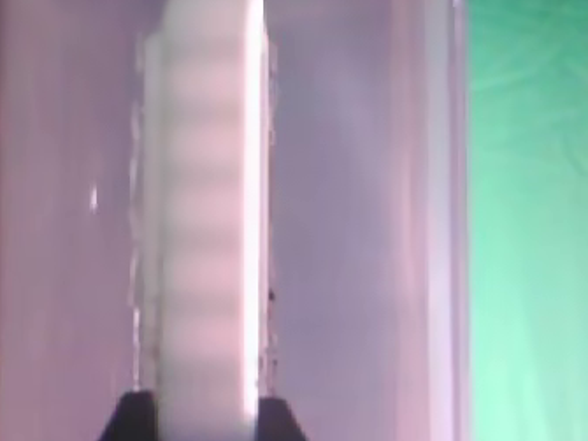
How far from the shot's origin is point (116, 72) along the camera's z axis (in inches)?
11.25

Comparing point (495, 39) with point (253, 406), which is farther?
point (495, 39)

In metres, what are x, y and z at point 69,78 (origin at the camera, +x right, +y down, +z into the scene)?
(-0.076, -0.048, 0.285)

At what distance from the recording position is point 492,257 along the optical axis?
0.488m

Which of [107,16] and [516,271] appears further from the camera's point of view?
[516,271]

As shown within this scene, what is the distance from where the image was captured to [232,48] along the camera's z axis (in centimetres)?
10.6

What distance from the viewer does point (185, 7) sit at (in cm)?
10.6

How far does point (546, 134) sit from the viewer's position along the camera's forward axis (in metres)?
0.497

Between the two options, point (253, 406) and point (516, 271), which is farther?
point (516, 271)

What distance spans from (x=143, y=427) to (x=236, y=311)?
0.057ft

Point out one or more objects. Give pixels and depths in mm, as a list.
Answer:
- drawer [64, 162]: 282 mm

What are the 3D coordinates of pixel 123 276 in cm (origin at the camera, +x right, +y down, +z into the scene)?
(-5.6, 1.9, 27.9)

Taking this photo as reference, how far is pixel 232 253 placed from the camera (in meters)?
0.103

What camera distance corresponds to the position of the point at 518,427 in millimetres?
477

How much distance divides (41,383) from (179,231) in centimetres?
19.3

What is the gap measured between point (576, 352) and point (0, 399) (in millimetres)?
317

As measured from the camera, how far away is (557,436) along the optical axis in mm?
475

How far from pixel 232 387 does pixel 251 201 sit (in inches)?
0.88
